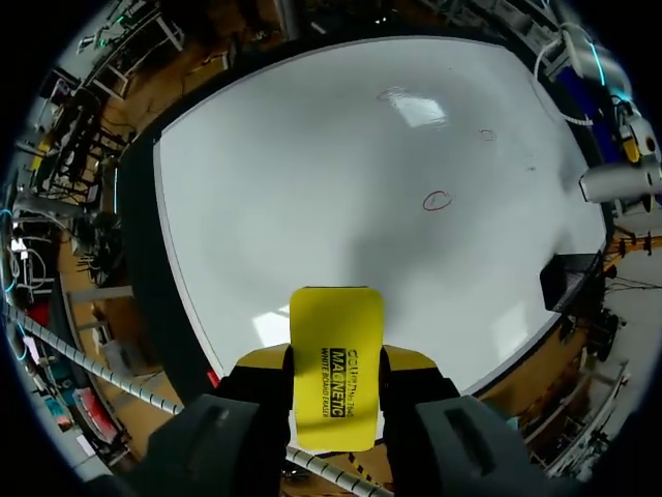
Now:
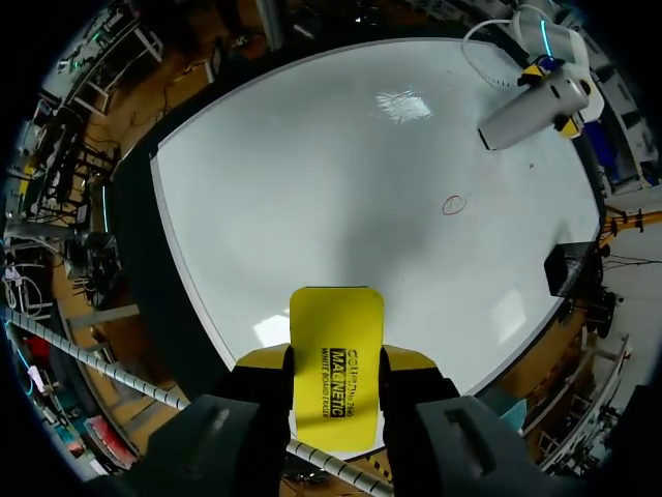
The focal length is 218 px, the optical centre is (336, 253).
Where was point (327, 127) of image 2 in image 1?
[329, 121]
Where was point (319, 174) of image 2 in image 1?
[316, 168]
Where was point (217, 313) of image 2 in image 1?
[204, 303]
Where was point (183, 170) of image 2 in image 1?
[184, 158]
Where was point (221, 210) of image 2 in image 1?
[216, 200]
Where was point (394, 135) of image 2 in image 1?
[400, 132]
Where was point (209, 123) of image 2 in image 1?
[213, 113]
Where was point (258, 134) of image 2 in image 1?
[259, 125]
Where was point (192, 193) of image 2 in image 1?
[191, 181]
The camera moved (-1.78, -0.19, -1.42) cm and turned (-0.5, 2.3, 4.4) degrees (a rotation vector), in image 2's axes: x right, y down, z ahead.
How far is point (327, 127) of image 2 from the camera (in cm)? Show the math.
Match in image 1: (329, 121)
Lens distortion: too large to triangulate
Estimated depth ≈ 24.0 cm
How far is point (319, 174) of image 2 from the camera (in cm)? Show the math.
Match in image 1: (316, 168)
Lens distortion: small
Without the rotation = (316, 168) rotated by (0.5, -2.3, -4.4) degrees = (300, 168)
Parallax in x = 300 - 319 = -19 px
Pixels from centre = 300 - 336 = -36 px
Depth = (focal length * move right - pixels from centre * move ahead) / parallax = (218 * (-1.78) - (-36) * (-1.42)) / (-19) = (-388.04 - 51.12) / (-19) = -439.16 / (-19) = 23.1 cm
